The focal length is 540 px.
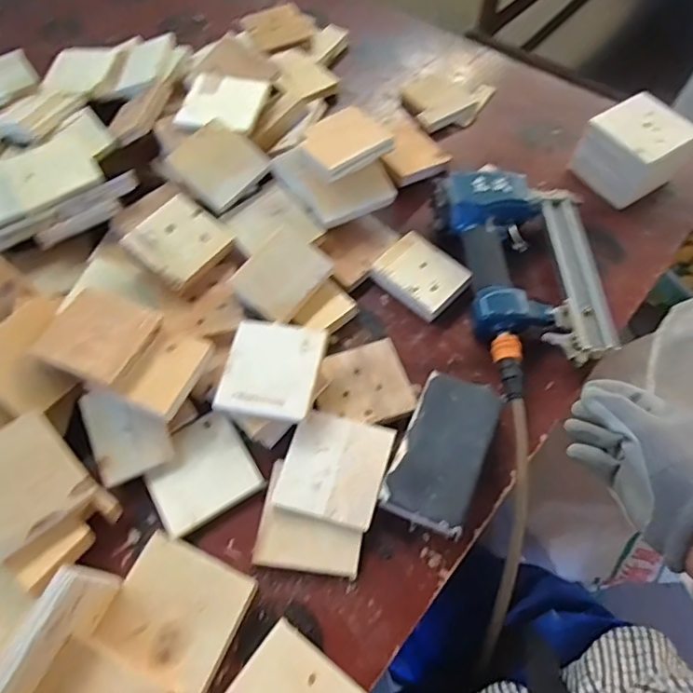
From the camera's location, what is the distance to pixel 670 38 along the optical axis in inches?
74.30

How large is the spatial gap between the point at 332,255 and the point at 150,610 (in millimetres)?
387

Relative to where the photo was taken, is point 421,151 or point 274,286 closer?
point 274,286

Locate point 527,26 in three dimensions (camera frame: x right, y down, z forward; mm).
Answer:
(707, -1249, 2105)

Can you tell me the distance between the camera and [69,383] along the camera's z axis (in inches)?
19.72

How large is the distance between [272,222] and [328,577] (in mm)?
374

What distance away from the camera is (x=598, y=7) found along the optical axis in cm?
201.4

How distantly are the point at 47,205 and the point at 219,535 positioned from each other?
40.8cm

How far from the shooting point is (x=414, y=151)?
67.4cm

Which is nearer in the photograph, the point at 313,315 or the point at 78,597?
the point at 78,597

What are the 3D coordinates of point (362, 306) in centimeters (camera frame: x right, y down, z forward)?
(1.8, -4.4, 59.9)

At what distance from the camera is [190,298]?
1.892 feet

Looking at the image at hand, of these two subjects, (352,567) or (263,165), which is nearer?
(352,567)

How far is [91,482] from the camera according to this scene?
0.475 metres

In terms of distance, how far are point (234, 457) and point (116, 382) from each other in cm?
12.6

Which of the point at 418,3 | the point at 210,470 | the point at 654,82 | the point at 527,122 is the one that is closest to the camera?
the point at 210,470

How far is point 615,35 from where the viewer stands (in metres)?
2.031

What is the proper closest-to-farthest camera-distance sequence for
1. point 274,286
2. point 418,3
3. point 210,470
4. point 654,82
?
1. point 210,470
2. point 274,286
3. point 654,82
4. point 418,3

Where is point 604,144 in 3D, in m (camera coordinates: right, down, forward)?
(0.303, -0.237, 0.634)

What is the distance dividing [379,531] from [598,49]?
2.303 m

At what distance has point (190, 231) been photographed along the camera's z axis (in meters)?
0.581

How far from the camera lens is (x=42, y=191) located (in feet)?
1.971

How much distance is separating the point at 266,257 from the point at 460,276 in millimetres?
211
